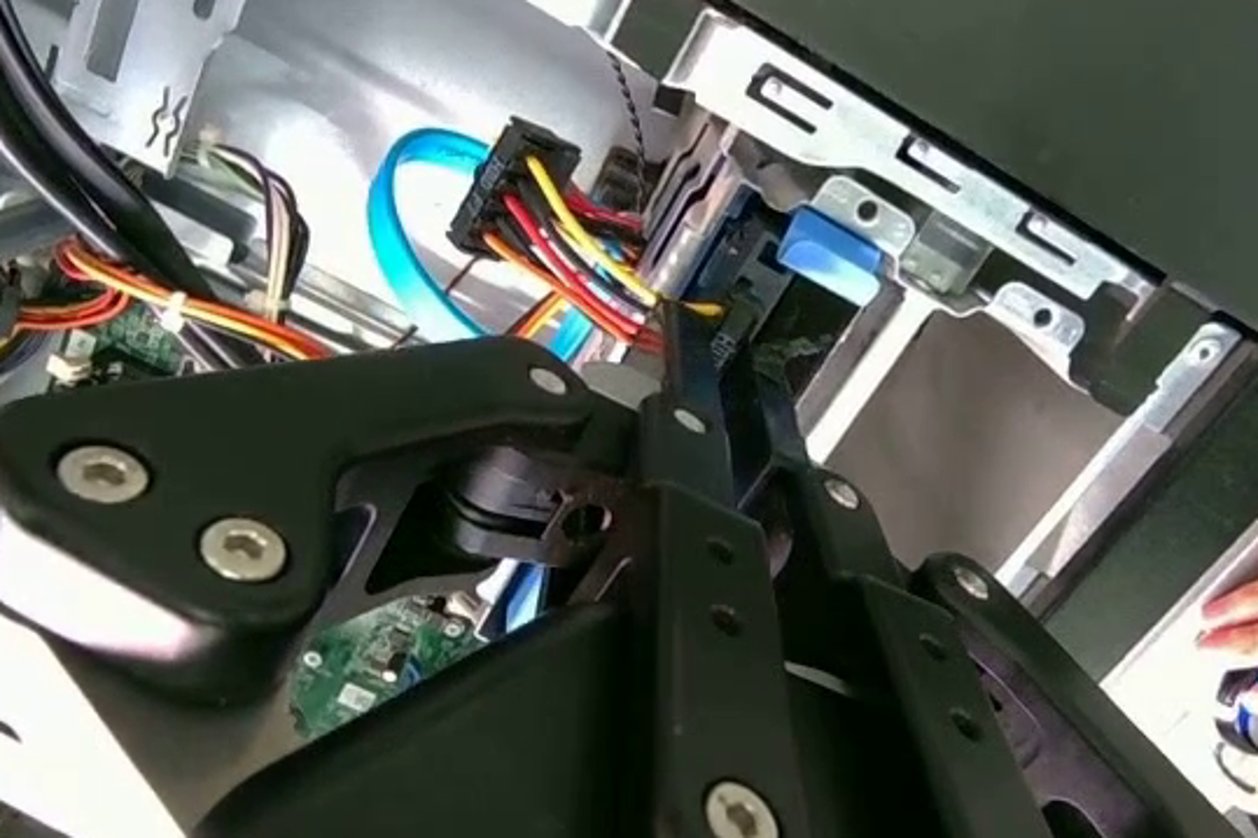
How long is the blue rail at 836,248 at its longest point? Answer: 1.8 cm.
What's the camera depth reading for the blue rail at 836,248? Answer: 14.9 cm.
